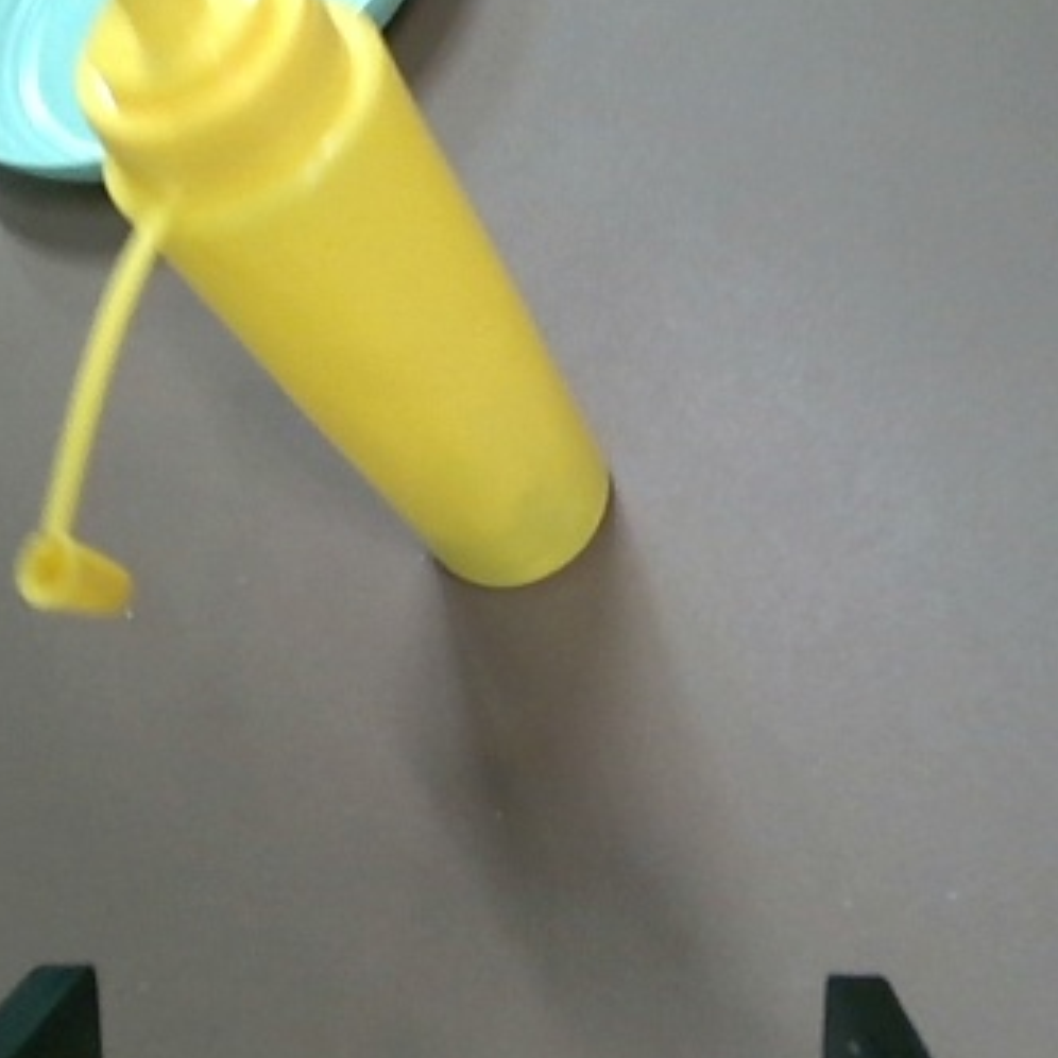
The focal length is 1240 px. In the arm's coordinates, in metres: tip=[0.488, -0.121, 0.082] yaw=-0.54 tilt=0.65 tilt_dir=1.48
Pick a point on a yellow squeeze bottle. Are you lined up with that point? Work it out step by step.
Yellow squeeze bottle: at (275, 164)
Going straight down, the gripper lands at: (643, 1051)
Offset right in the image ≈ -0.012 m
Offset up in the image ≈ 0.106 m
Image right, in the arm's axes = (cos(yaw), sin(yaw)) = (cos(-0.54), sin(-0.54)) = (0.858, -0.514)
Image up, in the arm's axes = (-sin(yaw), cos(yaw)) = (0.514, 0.858)
Move = offset right × image right + offset up × image up = -0.012 × (0.858, -0.514) + 0.106 × (0.514, 0.858) = (0.044, 0.097) m
Target = tip + move = (0.488, -0.121) + (0.044, 0.097) = (0.532, -0.024) m
Length of the move = √(0.044² + 0.097²) = 0.107 m
Lined up (within 0.02 m)? 0.107 ≥ 0.02, so no
